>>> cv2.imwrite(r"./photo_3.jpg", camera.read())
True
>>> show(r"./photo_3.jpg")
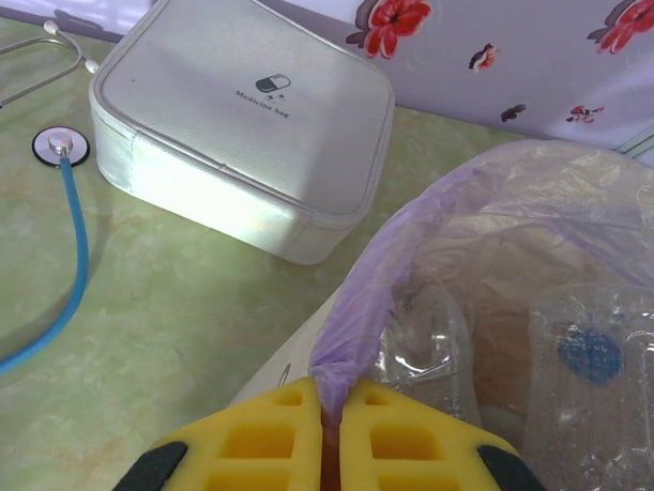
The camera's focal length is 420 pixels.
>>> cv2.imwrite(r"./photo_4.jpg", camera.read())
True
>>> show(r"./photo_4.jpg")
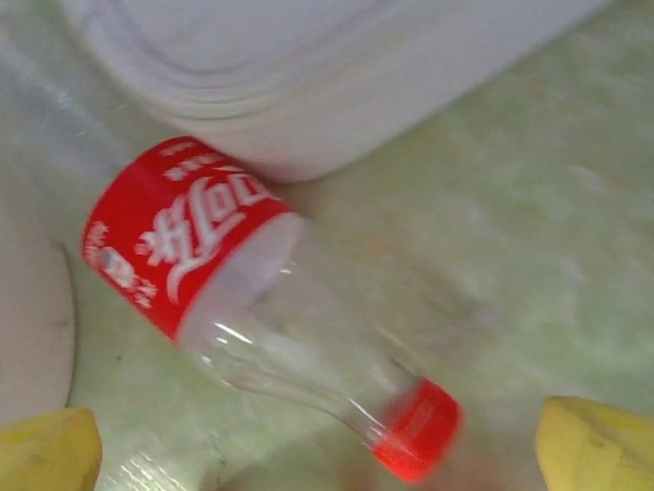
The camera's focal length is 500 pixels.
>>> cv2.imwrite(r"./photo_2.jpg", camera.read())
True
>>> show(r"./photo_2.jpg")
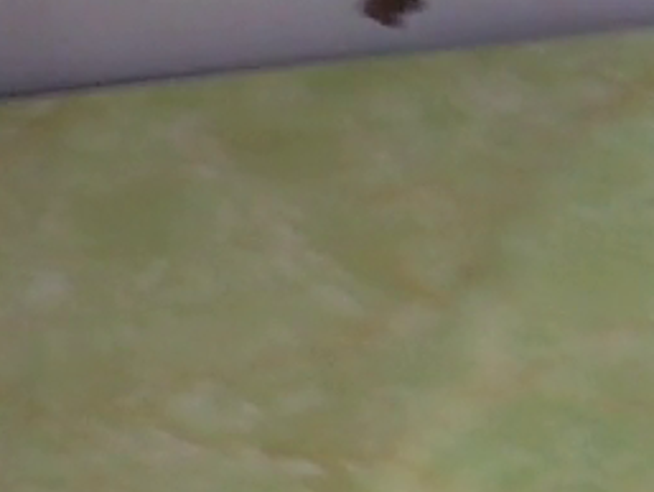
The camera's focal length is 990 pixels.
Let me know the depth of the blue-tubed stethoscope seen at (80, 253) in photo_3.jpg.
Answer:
approximately 35.0 centimeters
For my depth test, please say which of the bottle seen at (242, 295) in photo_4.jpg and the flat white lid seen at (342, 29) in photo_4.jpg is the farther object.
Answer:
the bottle
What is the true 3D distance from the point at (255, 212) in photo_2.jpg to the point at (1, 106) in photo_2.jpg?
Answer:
approximately 15.7 centimeters
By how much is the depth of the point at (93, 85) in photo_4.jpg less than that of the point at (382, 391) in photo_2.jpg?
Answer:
20.9 centimeters
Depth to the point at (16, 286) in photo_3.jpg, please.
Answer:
approximately 32.9 centimeters
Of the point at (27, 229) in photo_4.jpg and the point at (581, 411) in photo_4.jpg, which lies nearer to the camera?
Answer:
the point at (581, 411) in photo_4.jpg
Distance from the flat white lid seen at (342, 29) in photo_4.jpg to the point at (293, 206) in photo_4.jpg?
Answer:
approximately 10.0 centimeters
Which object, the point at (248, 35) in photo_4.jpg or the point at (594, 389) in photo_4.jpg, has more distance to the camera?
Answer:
the point at (594, 389) in photo_4.jpg
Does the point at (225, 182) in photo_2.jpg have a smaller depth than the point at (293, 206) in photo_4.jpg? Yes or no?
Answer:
no
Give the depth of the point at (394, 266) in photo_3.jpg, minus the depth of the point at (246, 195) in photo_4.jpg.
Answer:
-5.6 centimeters
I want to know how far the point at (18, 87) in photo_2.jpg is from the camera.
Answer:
approximately 54.3 centimeters
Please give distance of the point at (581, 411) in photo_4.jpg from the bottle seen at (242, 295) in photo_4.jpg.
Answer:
approximately 9.7 centimeters
